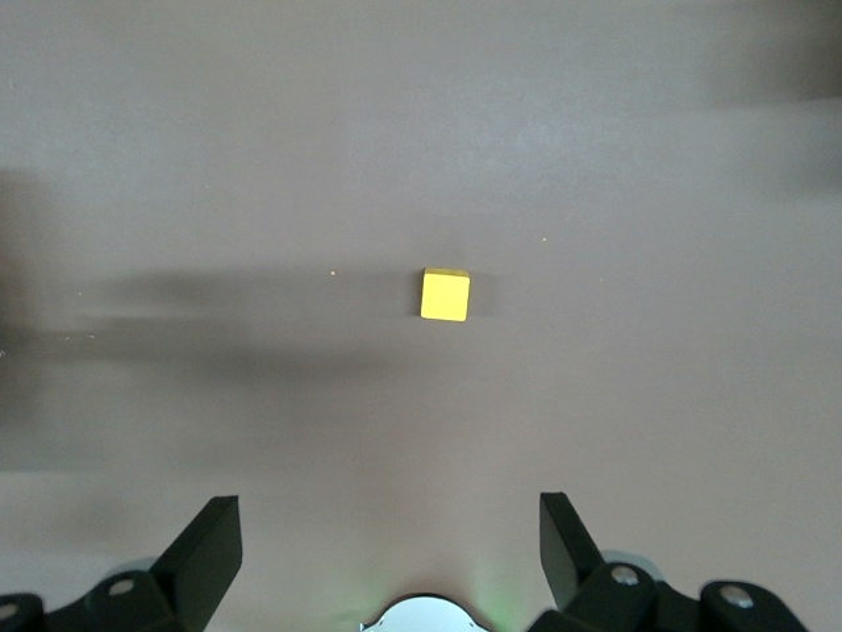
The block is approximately 0.05 m in width.
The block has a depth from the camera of 0.55 m.
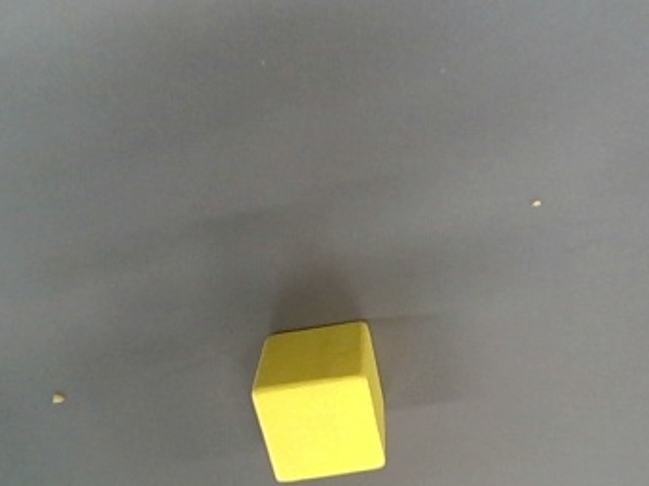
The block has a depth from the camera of 0.31 m.
